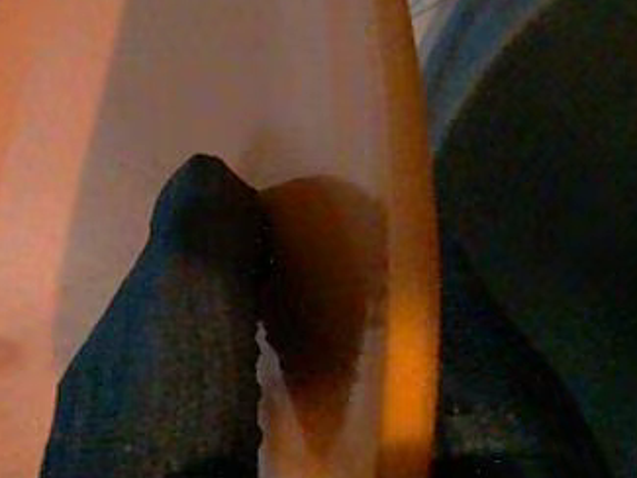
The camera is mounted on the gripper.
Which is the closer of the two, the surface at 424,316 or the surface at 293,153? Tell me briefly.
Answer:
Should be the surface at 424,316.
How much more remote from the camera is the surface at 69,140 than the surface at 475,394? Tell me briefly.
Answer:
Roughly 0.125 m farther from the camera.
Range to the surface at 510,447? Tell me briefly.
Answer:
The camera is 0.062 m from the surface at 510,447.
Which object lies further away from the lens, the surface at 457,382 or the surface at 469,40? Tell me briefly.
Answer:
The farther one is the surface at 469,40.
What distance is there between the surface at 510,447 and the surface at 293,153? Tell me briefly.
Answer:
Just about 0.042 m.
